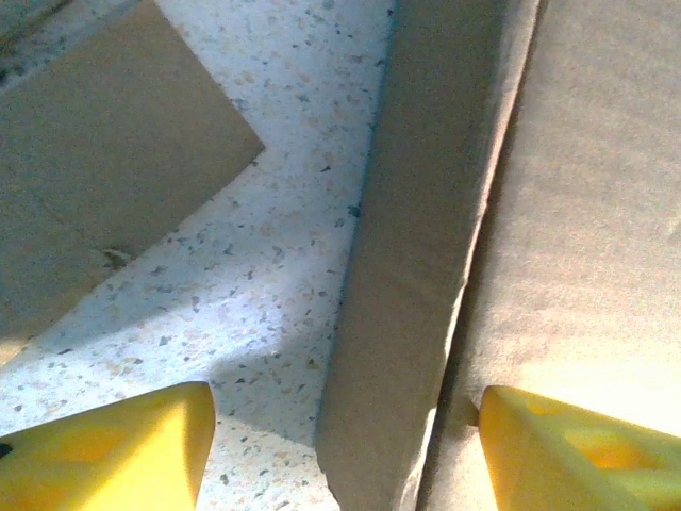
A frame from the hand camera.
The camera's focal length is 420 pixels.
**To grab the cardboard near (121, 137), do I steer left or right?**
left

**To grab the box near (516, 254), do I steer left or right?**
right

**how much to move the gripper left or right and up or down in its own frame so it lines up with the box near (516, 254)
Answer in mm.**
right by 36 millimeters, up by 32 millimeters

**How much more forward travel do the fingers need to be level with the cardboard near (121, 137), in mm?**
33 millimeters

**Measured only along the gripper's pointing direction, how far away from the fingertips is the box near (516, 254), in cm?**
1.2 centimeters

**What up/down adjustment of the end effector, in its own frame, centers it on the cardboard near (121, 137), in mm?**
up by 53 millimeters

